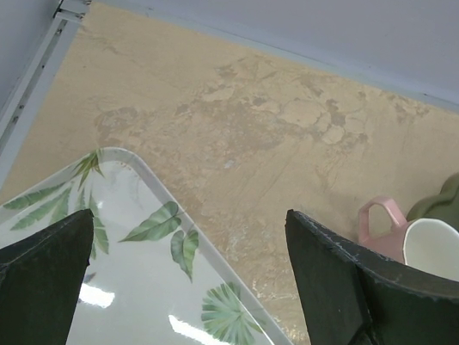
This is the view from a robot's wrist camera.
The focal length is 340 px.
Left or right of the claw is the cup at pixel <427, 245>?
Looks like right.
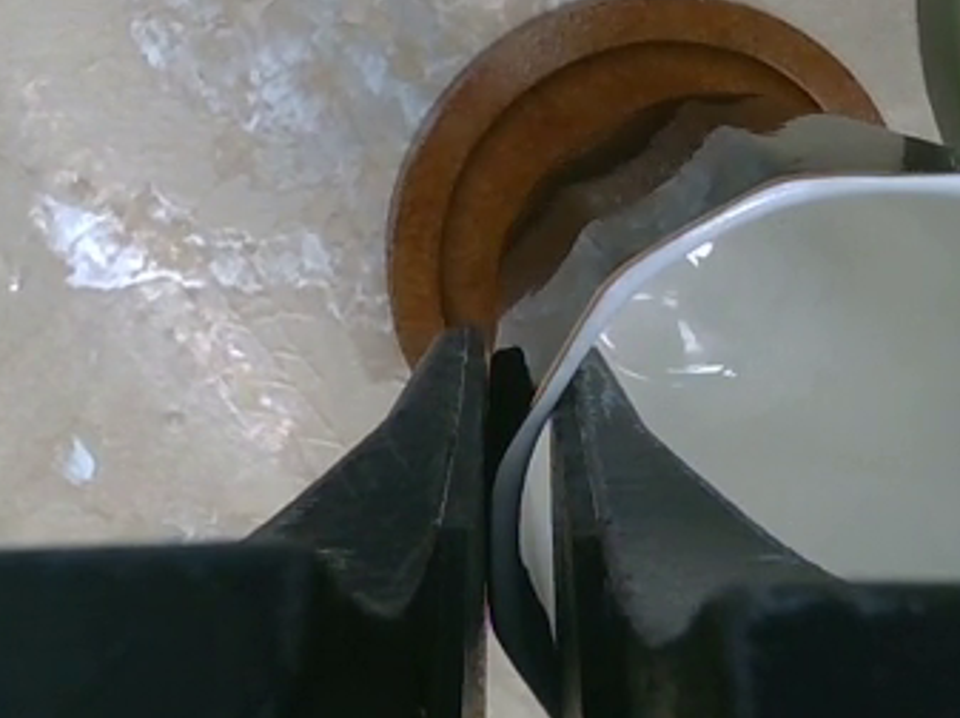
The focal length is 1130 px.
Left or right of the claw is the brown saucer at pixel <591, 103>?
Looks like right.
